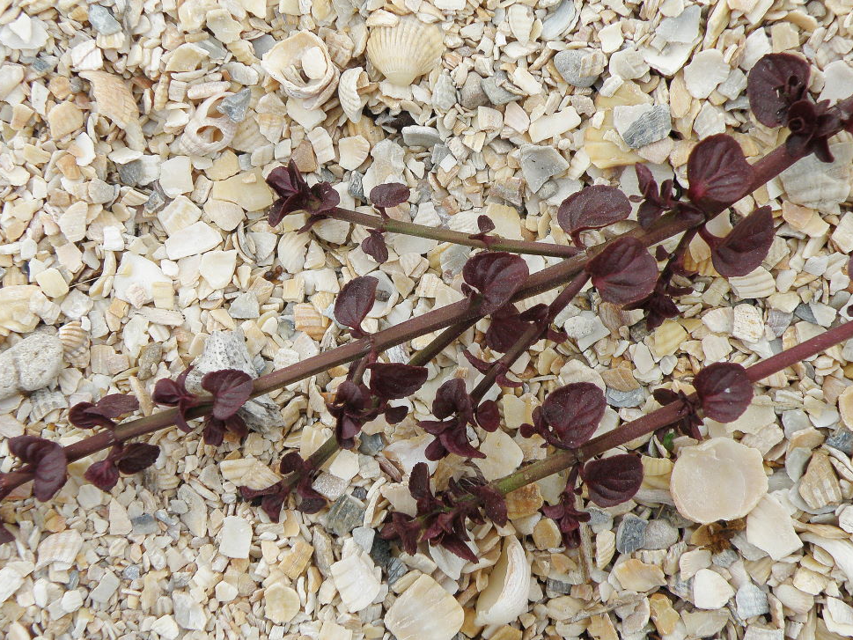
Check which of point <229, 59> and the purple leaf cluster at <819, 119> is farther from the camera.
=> point <229, 59>
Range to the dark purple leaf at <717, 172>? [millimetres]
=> approx. 134 mm
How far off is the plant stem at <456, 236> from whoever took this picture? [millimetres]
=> approx. 150 mm
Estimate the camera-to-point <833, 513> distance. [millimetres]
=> approx. 154 mm
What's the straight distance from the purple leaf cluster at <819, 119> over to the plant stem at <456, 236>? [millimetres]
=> approx. 57 mm
